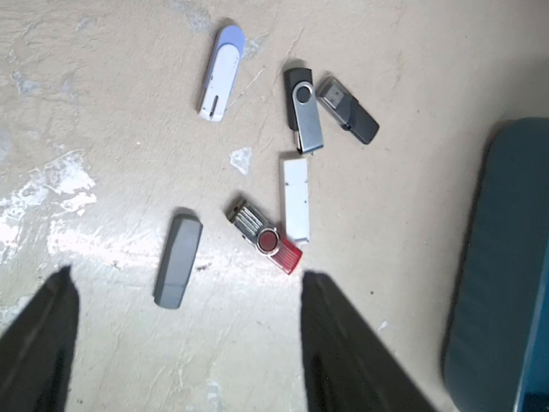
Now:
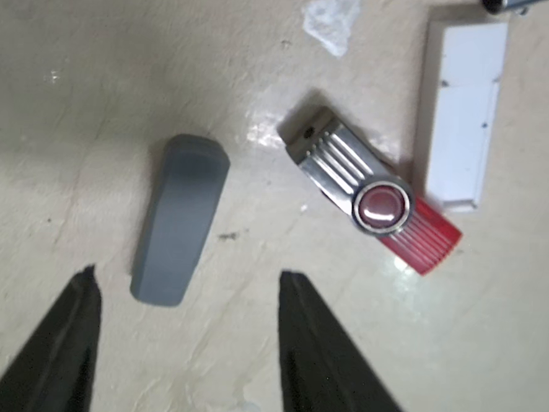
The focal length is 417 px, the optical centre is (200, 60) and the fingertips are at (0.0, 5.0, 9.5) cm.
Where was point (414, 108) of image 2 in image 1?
[278, 196]
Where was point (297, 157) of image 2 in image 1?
[231, 219]
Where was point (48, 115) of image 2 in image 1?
[122, 207]
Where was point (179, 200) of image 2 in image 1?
[180, 247]
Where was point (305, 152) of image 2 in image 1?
[234, 217]
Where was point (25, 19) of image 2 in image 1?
[116, 162]
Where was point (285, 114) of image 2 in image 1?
[225, 201]
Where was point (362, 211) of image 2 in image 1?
[259, 245]
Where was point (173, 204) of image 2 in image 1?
[177, 249]
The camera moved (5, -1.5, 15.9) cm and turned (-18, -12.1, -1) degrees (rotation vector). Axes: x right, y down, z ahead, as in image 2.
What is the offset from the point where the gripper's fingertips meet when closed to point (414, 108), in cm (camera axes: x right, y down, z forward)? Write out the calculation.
Match in image 1: (278, 196)
Lens distortion: small
Without the rotation = (278, 196) rotated by (18, 12.1, 1) degrees = (367, 66)
Disparity in x = 367 - 414 = -47 px
Pixels from centre = 367 - 200 = 167 px
Depth = (focal length * move right - pixels from centre * move ahead) / disparity = (417 * 5 - 167 * 15.9) / (-47) = (2085 - 2655.3) / (-47) = -570.3 / (-47) = 12.1 cm
Right of the camera = (x - centre x) * depth / focal length = (414 - 200) * 12.1 / 417 = 6.2 cm
Down from the camera = (y - centre y) * depth / focal length = (108 - 60) * 12.1 / 417 = 1.4 cm
From the fingertips = (right, down, depth) - fingertips = (6.2, 1.4, 12.1) - (0.0, 5.0, 9.5) = (6.2, -3.6, 2.6) cm
Would the fingertips close on that exact spot? no
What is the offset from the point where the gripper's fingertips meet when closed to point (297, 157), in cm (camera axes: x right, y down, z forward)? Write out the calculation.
Match in image 1: (231, 219)
Lens distortion: small, but non-square pixels can throw off triangulation
Depth ~ 11.7 cm
Right of the camera ~ 2.7 cm
Down from the camera ~ 2.5 cm
From the fingertips = (right, down, depth) - fingertips = (2.7, 2.5, 11.7) - (0.0, 5.0, 9.5) = (2.7, -2.5, 2.2) cm
Would the fingertips close on that exact spot? no
